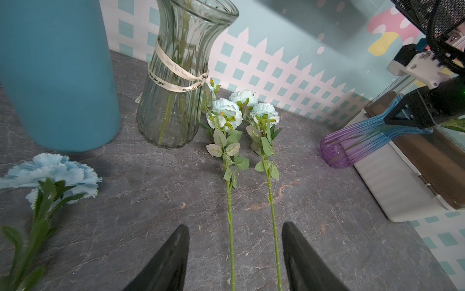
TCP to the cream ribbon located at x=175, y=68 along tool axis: 14.1 cm
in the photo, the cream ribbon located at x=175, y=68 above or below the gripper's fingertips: Above
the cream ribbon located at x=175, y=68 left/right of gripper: Left
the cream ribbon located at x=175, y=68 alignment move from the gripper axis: 6.9 cm to the left and 7.4 cm up
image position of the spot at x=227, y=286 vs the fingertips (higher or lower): Lower
